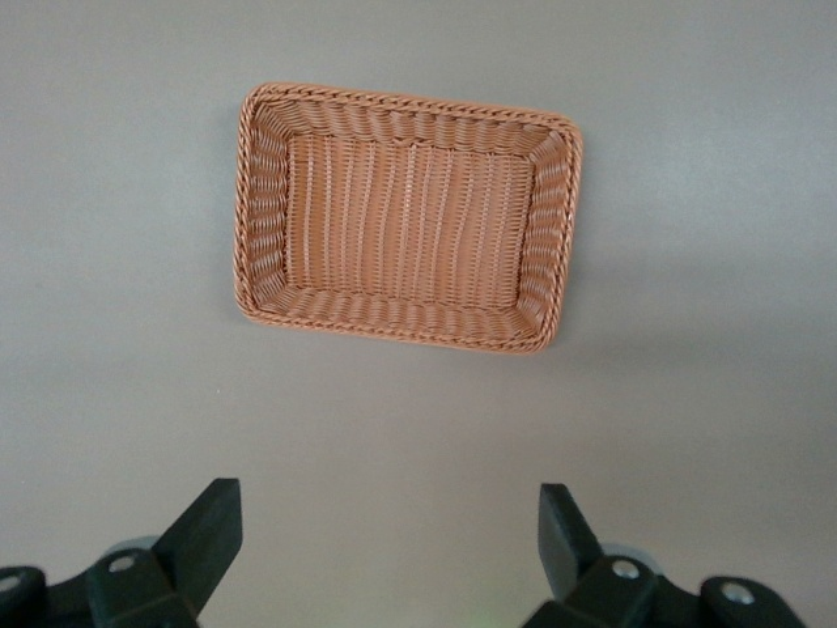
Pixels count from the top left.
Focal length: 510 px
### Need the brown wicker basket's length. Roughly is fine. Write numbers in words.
thirteen inches

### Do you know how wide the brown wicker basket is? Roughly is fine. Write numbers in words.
ten inches

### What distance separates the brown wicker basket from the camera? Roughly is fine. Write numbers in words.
twenty-two inches

